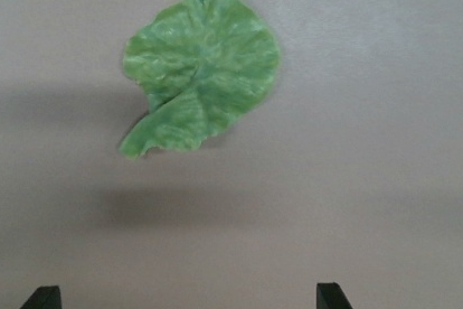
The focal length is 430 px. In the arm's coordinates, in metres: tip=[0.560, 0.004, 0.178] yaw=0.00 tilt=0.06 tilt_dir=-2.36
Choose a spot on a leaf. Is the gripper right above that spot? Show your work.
Leaf: pixel (205, 61)
Where the gripper would land: (212, 169)
Offset right in the picture ≈ -0.004 m
Offset up in the picture ≈ 0.087 m
Picture right, in the arm's axes = (cos(yaw), sin(yaw)) = (cos(0.00), sin(0.00)) = (1.000, 0.000)
Picture up, in the arm's axes = (-sin(yaw), cos(yaw)) = (0.000, 1.000)
Move = offset right * picture right + offset up * picture up = -0.004 * (1.000, 0.000) + 0.087 * (0.000, 1.000) = (-0.004, 0.087) m
Goal = tip + move = (0.560, 0.004) + (-0.004, 0.087) = (0.556, 0.091) m
Length of the move = sqrt((-0.004)^2 + 0.087^2) = 0.087 m
Lined up (within 0.02 m)? 0.087 >= 0.02, so no
